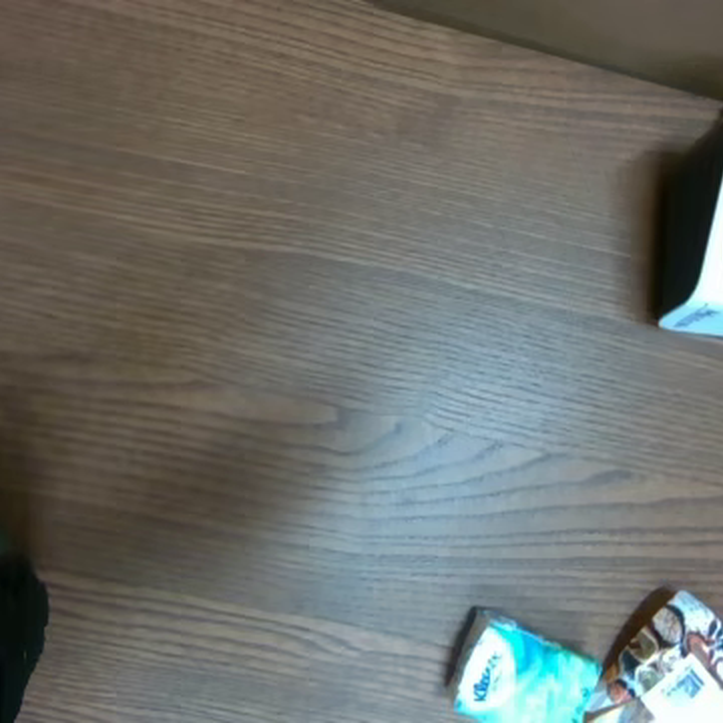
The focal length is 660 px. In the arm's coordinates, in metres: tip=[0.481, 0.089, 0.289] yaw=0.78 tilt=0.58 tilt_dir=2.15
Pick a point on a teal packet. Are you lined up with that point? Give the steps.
Teal packet: at (523, 679)
Spot straight below the gripper: (309, 474)
Error right in the picture ≈ 0.118 m
Error up in the picture ≈ -0.111 m
Picture right, in the arm's axes = (cos(yaw), sin(yaw)) = (cos(0.78), sin(0.78)) = (0.711, 0.703)
Picture up, in the arm's axes = (-sin(yaw), cos(yaw)) = (-0.703, 0.711)
Move = error right × picture right + error up × picture up = 0.118 × (0.711, 0.703) + (-0.111) × (-0.703, 0.711) = (0.162, 0.004) m
New position = tip + move = (0.481, 0.089) + (0.162, 0.004) = (0.643, 0.093) m
Distance to move = √(0.162² + 0.004²) = 0.162 m
Lined up (within 0.02 m)? 0.162 ≥ 0.02, so no
